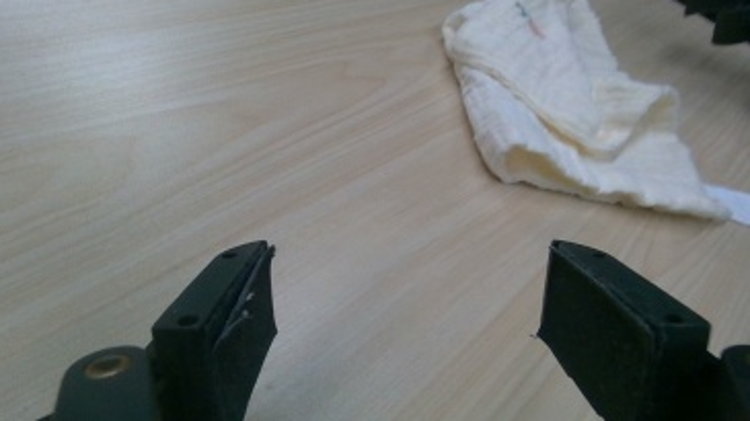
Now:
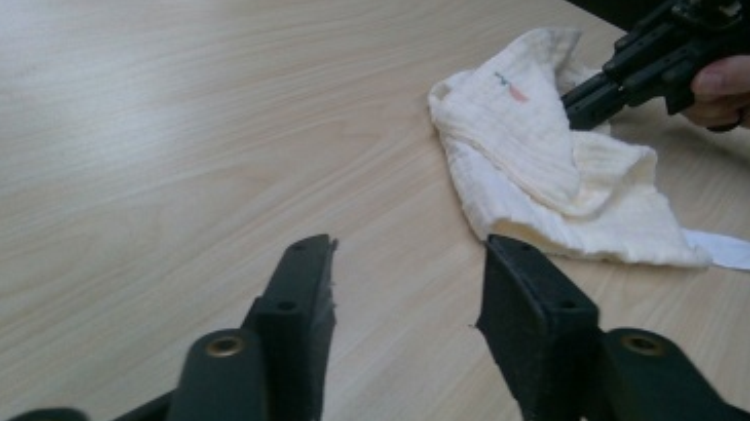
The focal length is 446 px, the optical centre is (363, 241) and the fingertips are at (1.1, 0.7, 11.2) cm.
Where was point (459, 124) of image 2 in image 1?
[478, 52]
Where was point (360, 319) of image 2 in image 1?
[353, 276]
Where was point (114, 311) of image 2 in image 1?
[71, 251]
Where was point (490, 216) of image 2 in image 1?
[504, 143]
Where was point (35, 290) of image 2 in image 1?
out of view
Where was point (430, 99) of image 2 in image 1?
[444, 31]
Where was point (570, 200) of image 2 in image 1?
[589, 135]
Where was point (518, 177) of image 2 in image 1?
[538, 106]
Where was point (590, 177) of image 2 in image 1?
[610, 118]
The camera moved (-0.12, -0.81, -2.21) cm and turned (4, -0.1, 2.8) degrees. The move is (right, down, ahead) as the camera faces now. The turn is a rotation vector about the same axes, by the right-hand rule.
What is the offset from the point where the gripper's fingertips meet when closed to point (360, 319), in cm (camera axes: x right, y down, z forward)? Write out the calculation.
In image 1: (353, 276)
Lens distortion: small
With the camera's turn undone = (353, 276) rotated by (-4, 0.1, -2.8) degrees = (356, 308)
Disparity in y = 308 - 319 = -11 px
Pixels from centre = 308 - 241 = 67 px
Depth = (focal length * move down - pixels from centre * move ahead) / disparity = (446 * (-0.81) - 67 * (-2.21)) / (-11) = (-361.26 - (-148.07)) / (-11) = -213.19 / (-11) = 19.4 cm
Right of the camera = (x - centre x) * depth / focal length = (360 - 363) * 19.4 / 446 = -0.1 cm
Down from the camera = (y - centre y) * depth / focal length = (319 - 241) * 19.4 / 446 = 3.4 cm
From the fingertips = (right, down, depth) - fingertips = (-0.1, 3.4, 19.4) - (1.1, 0.7, 11.2) = (-1.2, 2.7, 8.2) cm
Would the fingertips close on that exact spot? no
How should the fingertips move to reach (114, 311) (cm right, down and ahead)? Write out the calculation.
In image 1: (71, 251)
Lens distortion: small
With the camera's turn undone = (71, 251) rotated by (-4, 0.1, -2.8) degrees = (72, 297)
Disparity in x = 72 - 114 = -42 px
Pixels from centre = 72 - 363 = -291 px
Depth = (focal length * move right - pixels from centre * move ahead) / disparity = (446 * (-0.12) - (-291) * (-2.21)) / (-42) = (-53.52 - 643.11) / (-42) = -696.63 / (-42) = 16.6 cm
Right of the camera = (x - centre x) * depth / focal length = (114 - 363) * 16.6 / 446 = -9.3 cm
Down from the camera = (y - centre y) * depth / focal length = (311 - 241) * 16.6 / 446 = 2.6 cm
From the fingertips = (right, down, depth) - fingertips = (-9.3, 2.6, 16.6) - (1.1, 0.7, 11.2) = (-10.4, 1.9, 5.4) cm
Would the fingertips close on that exact spot? no
